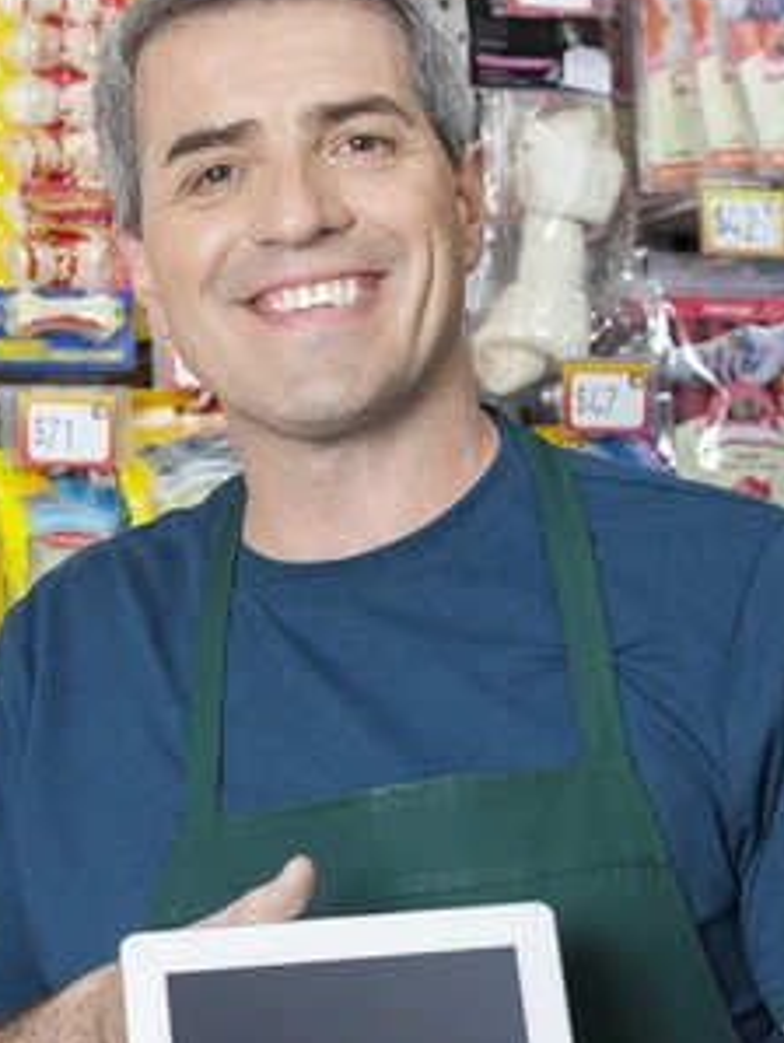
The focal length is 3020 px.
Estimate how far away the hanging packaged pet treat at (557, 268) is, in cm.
315.2
